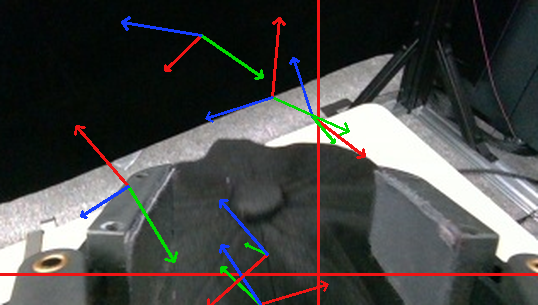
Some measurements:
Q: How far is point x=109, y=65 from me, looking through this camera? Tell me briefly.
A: Maybe 0.96 meters.
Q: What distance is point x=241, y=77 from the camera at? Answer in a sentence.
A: It's 1.21 meters away.
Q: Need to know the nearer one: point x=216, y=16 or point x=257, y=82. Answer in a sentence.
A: Pretty sure it's point x=216, y=16.
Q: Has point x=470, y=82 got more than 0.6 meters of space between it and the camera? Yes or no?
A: yes
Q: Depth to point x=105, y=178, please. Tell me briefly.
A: Roughly 1.29 meters from the viewpoint.
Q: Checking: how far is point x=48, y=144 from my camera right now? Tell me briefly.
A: Depth: 1.01 meters.
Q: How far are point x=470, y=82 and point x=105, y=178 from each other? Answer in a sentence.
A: It's about 1.36 meters.
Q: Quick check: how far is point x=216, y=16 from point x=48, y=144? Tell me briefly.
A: Around 0.60 meters.
